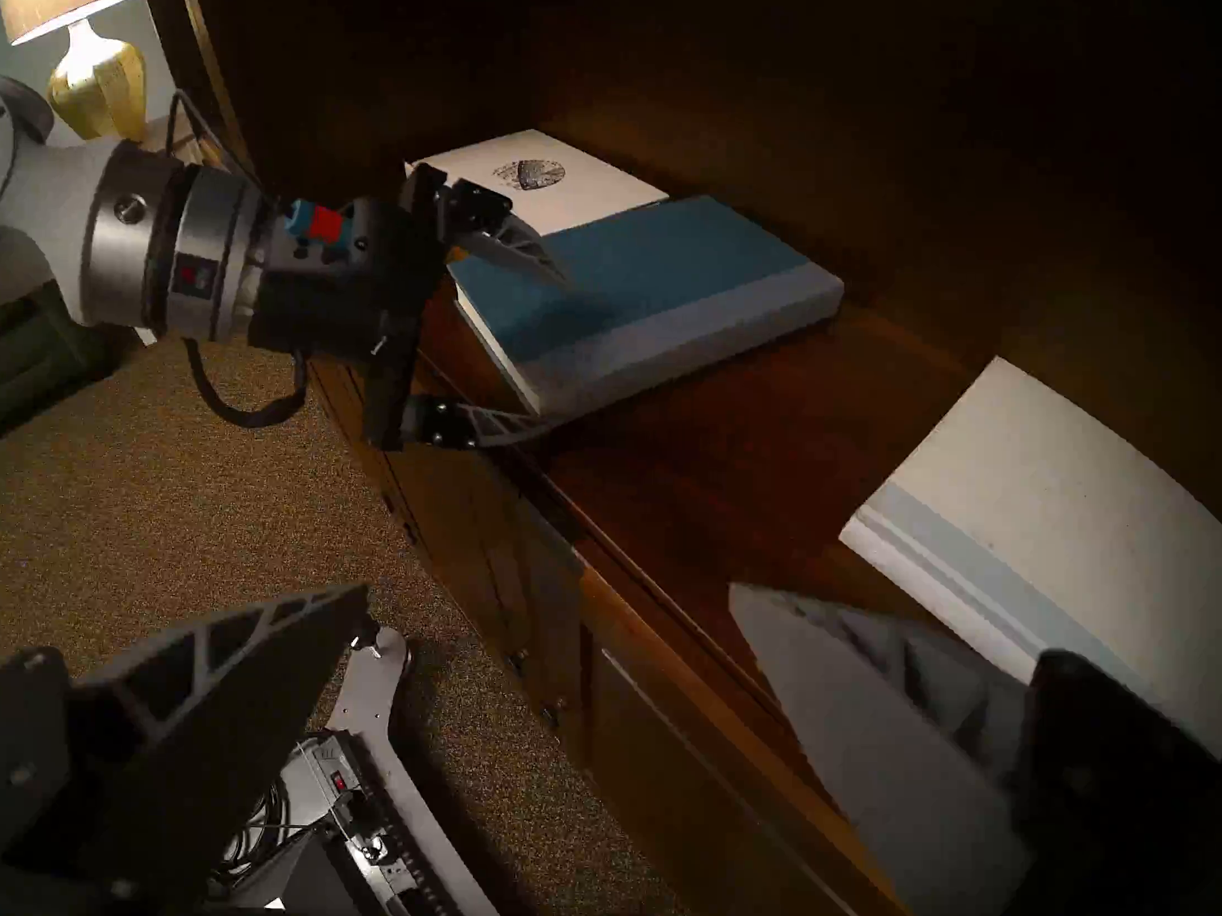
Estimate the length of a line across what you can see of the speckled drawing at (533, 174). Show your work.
Physical size ≈ 6.9 cm
Endpoints: (494, 174), (565, 174)
Size in the image = 565 - 494 = 71 px
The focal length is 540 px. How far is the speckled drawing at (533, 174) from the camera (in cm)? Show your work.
Distance from the camera = focal length · physical size / size in the image = 540 · 6.9 / 71 = 52.5 cm
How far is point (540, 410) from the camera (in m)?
0.313
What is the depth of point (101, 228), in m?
0.174
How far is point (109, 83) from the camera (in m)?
1.238
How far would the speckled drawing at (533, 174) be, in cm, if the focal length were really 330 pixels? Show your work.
Distance from the camera = focal length · physical size / size in the image = 330 · 6.9 / 71 = 32.1 cm
